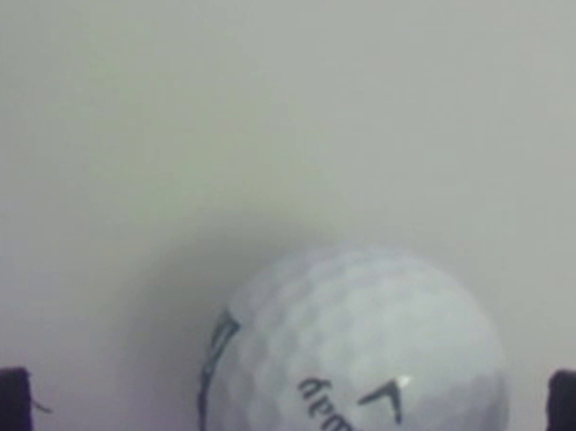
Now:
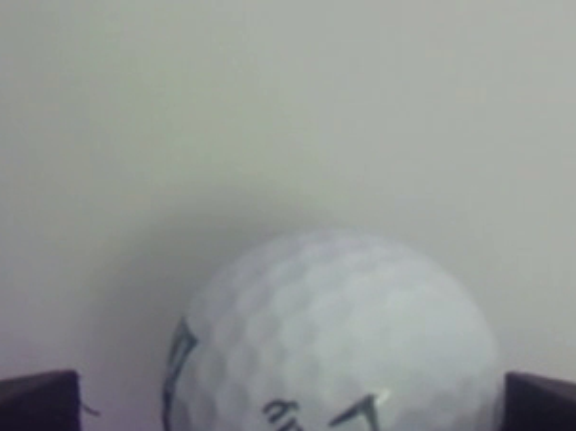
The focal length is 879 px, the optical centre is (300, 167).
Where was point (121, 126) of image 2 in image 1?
[137, 148]
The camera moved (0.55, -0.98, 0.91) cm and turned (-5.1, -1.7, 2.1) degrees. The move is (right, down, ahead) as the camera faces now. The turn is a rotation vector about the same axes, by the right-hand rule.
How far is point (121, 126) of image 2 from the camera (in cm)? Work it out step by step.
In image 1: (137, 148)
Lens distortion: small
Corrected for the turn = (137, 148) rotated by (5.1, 1.7, -2.1) degrees = (161, 75)
Parallax in y = 75 - 126 = -51 px
Pixels from centre = 75 - 167 = -92 px
Depth = (focal length · move down - pixels from centre · move ahead) / parallax = (879 · (-0.98) - (-92) · 0.91) / (-51) = (-861.42 - (-83.72)) / (-51) = -777.7 / (-51) = 15.2 cm
